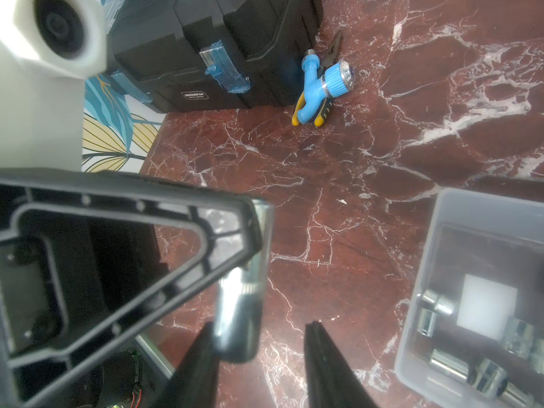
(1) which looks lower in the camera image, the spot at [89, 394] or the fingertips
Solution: The spot at [89, 394] is lower in the camera image.
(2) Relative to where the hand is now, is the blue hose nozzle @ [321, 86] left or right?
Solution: Right.
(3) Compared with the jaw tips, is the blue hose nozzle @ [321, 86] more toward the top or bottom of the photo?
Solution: The blue hose nozzle @ [321, 86] is closer to the top edge than the jaw tips.
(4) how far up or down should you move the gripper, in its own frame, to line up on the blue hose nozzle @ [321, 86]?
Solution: It's 6.9 centimeters up.
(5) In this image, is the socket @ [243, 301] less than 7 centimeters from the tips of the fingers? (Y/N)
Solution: Y
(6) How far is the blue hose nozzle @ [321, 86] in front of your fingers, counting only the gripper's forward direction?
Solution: Roughly 29.6 centimeters ahead of the tips.
